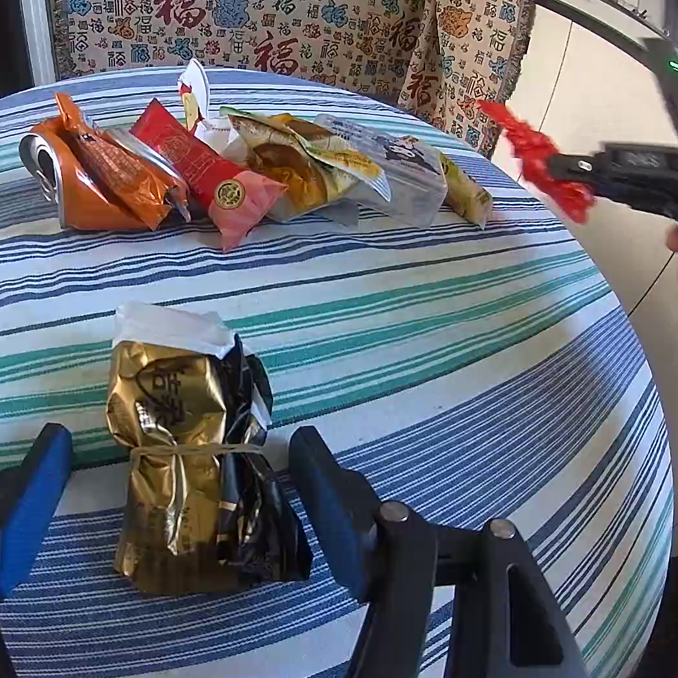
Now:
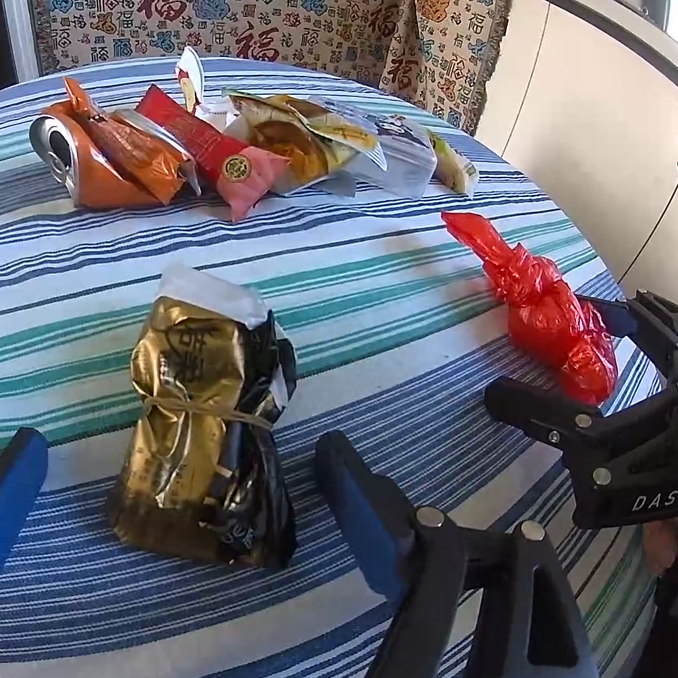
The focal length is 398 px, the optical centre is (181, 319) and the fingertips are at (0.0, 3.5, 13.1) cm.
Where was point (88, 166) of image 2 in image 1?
[73, 187]
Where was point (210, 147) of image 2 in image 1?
[203, 170]
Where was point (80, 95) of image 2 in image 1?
[71, 112]
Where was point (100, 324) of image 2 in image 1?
[71, 358]
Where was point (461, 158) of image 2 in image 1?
[474, 184]
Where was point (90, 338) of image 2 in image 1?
[60, 371]
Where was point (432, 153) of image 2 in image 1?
[443, 180]
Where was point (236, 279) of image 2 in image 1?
[221, 315]
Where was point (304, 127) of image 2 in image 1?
[304, 151]
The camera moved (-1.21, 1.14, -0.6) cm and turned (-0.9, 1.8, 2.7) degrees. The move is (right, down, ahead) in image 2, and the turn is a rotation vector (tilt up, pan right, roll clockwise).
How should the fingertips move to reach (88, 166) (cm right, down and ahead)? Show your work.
Match in image 1: (73, 187)
Lens distortion: small
Without the rotation = (73, 187) rotated by (0.9, -1.8, -2.7) degrees = (52, 184)
Shift in x = 52 - 88 = -36 px
Pixels from centre = 52 - 181 = -129 px
Depth = (focal length · move right - pixels from centre · move ahead) / shift = (398 · (-1.21) - (-129) · (-0.6)) / (-36) = (-481.58 - 77.4) / (-36) = -558.98 / (-36) = 15.5 cm
Right of the camera ≈ -3.9 cm
Down from the camera ≈ -6.4 cm
Offset = (right, down, depth) - fingertips = (-3.9, -6.4, 15.5) - (0.0, 3.5, 13.1) = (-3.9, -9.9, 2.4) cm
Would closing now pinch that exact spot? no
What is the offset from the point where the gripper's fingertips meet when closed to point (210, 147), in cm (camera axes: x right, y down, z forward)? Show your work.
Match in image 1: (203, 170)
Lens distortion: small
Without the rotation = (203, 170) rotated by (0.9, -1.8, -2.7) degrees = (183, 162)
Shift in x = 183 - 210 = -27 px
Pixels from centre = 183 - 181 = 2 px
Depth = (focal length · move right - pixels from centre · move ahead) / shift = (398 · (-1.21) - 2 · (-0.6)) / (-27) = (-481.58 - (-1.2)) / (-27) = -480.38 / (-27) = 17.8 cm
Right of the camera ≈ 1.4 cm
Down from the camera ≈ -8.3 cm
Offset = (right, down, depth) - fingertips = (1.4, -8.3, 17.8) - (0.0, 3.5, 13.1) = (1.4, -11.8, 4.7) cm
Would closing now pinch that exact spot? no
